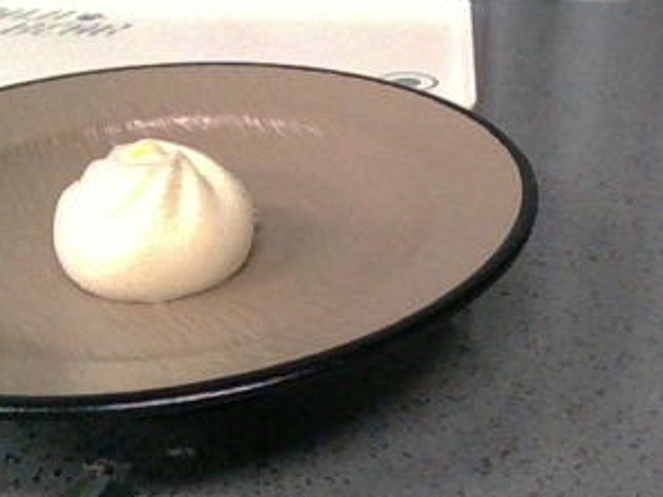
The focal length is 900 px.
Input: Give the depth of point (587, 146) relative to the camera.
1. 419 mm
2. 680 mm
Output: 1. 419 mm
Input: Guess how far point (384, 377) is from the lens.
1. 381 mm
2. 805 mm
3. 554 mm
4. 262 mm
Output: 4. 262 mm
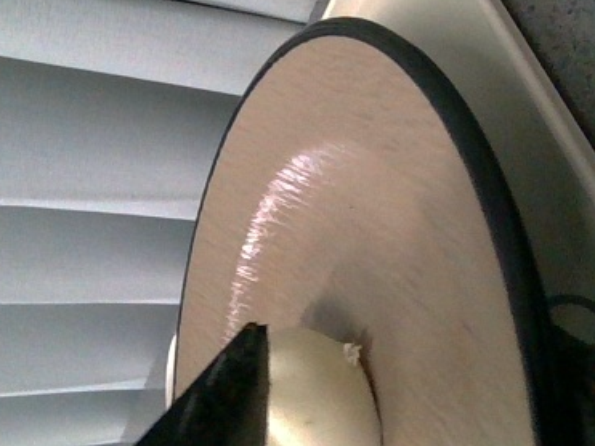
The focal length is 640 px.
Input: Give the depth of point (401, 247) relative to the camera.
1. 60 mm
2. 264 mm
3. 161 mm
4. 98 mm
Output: 3. 161 mm
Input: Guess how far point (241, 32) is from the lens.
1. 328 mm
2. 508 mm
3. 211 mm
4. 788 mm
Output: 1. 328 mm
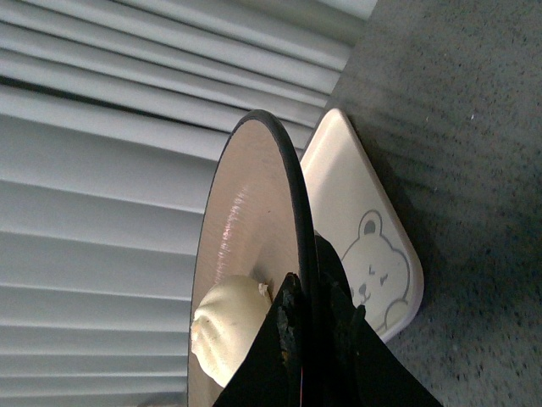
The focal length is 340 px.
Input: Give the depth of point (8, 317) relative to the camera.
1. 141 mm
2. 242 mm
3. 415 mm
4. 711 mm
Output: 4. 711 mm
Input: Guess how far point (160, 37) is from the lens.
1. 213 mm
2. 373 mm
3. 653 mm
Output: 2. 373 mm
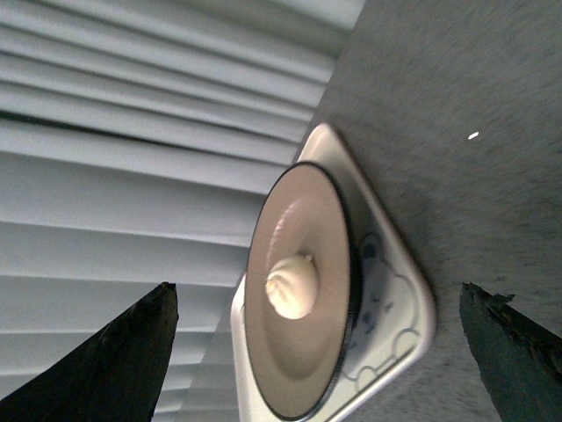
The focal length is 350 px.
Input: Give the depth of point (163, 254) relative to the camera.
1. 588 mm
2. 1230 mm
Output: 1. 588 mm
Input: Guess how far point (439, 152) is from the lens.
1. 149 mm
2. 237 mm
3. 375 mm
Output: 2. 237 mm
